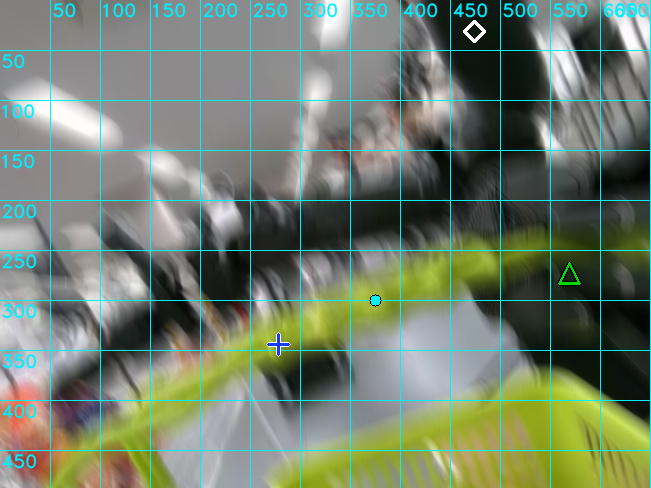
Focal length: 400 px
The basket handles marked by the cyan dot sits 15.5 centimetres from the camera.
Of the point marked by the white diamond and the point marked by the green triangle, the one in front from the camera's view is the point marked by the green triangle.
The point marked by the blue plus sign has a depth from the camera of 15.6 centimetres.
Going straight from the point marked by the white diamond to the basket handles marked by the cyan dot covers 32.2 centimetres.
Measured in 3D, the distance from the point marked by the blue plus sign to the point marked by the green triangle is 11.0 centimetres.
